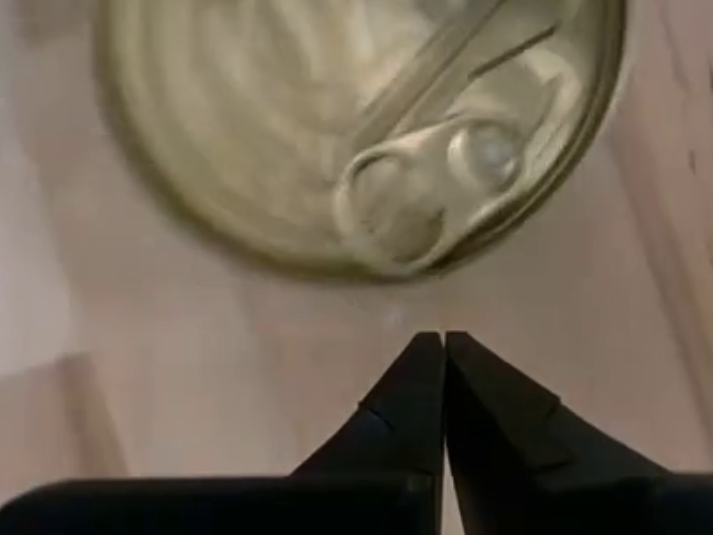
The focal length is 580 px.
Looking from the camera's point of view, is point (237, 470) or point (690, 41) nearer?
point (690, 41)

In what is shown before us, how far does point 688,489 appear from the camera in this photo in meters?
0.034

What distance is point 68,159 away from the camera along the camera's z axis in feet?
0.443

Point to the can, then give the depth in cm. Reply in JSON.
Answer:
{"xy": [367, 98], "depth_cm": 12.3}

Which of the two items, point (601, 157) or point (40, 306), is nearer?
point (601, 157)

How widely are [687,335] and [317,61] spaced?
9.7cm

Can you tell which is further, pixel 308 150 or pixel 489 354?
pixel 308 150

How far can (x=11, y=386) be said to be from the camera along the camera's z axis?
141mm

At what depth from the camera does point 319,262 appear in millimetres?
127

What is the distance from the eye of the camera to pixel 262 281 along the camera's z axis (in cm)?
12.9

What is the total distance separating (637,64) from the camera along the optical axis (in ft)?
0.371

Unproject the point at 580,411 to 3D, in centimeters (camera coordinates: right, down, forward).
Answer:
(4.8, 3.1, 12.0)

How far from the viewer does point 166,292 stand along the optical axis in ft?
0.437

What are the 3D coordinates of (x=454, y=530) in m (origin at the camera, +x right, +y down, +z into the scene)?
(0.022, 0.058, 0.126)

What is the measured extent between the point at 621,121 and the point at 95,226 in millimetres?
117

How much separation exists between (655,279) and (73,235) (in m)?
0.128

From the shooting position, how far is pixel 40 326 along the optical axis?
0.456 ft

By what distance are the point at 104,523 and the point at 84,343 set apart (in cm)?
11.1
